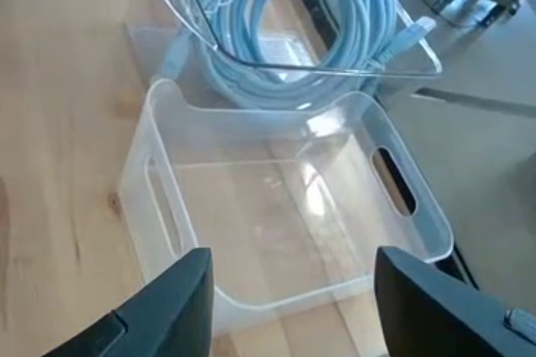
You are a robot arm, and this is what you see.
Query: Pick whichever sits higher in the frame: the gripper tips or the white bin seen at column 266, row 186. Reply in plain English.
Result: In the frame, the white bin seen at column 266, row 186 appears higher than the gripper tips.
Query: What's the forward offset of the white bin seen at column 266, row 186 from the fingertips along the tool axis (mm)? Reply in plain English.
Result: Around 267mm to go.
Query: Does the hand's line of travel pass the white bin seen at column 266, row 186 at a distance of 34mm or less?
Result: No.
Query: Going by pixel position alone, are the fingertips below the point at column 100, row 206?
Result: Yes.
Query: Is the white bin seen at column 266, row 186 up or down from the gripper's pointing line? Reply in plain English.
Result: Shift down.
